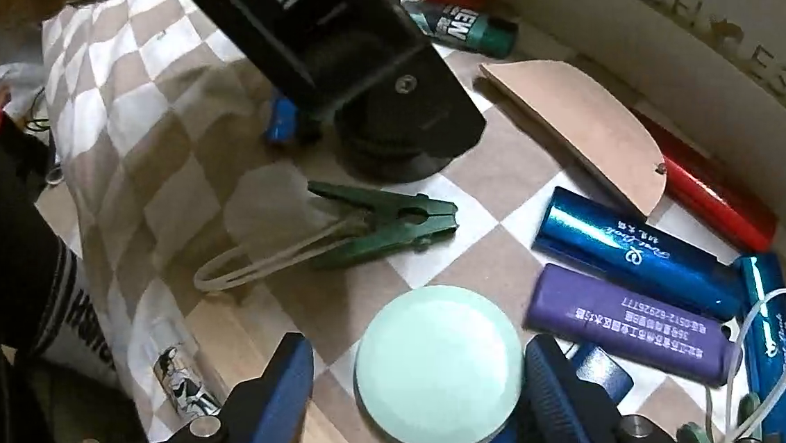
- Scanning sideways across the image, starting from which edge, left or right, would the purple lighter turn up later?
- Left
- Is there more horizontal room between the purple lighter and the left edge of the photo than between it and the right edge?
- Yes
